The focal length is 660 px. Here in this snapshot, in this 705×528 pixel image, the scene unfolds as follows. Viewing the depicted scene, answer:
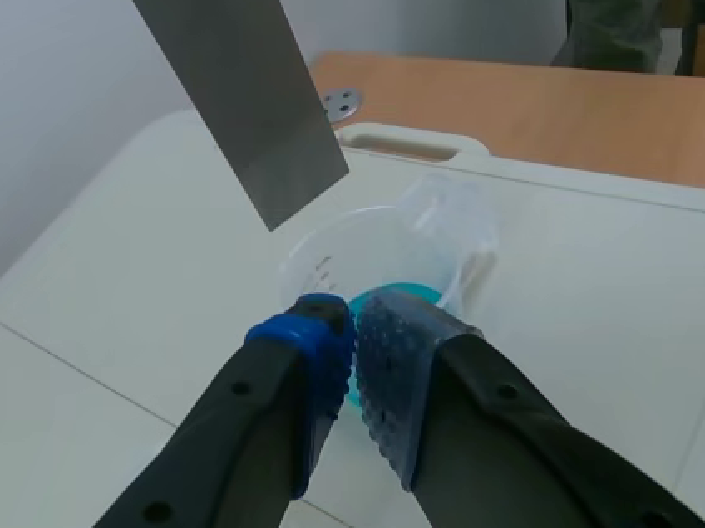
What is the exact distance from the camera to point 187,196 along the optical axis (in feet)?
1.88

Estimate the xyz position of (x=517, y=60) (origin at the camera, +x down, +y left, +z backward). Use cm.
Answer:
(-48.6, -39.2, -162.9)

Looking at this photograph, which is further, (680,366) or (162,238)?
(162,238)

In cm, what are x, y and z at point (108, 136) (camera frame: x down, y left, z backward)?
(-16.0, 30.6, -80.4)

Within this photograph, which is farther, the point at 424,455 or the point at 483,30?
the point at 483,30

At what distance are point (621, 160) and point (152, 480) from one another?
747 millimetres

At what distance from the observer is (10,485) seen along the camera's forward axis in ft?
1.38

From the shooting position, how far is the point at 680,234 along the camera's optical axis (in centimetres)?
40.3

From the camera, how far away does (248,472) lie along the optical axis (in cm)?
8.1

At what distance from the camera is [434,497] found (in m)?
0.11

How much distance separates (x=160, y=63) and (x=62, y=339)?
1.551ft

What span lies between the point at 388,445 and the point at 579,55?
1.33 meters

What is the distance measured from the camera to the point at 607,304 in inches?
15.15

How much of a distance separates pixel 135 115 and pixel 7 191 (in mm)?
197

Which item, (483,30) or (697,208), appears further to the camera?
(483,30)

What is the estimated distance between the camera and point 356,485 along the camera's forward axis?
35.3 centimetres

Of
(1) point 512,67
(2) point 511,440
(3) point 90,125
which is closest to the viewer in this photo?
(2) point 511,440

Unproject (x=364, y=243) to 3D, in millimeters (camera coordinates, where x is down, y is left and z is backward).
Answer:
(-12, -6, -382)

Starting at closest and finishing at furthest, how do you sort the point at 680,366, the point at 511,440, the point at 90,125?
the point at 511,440 → the point at 680,366 → the point at 90,125

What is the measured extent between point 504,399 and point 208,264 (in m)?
0.44

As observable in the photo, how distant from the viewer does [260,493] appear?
0.09m

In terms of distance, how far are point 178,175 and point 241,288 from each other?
17.4 cm

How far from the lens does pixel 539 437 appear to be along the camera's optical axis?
81mm
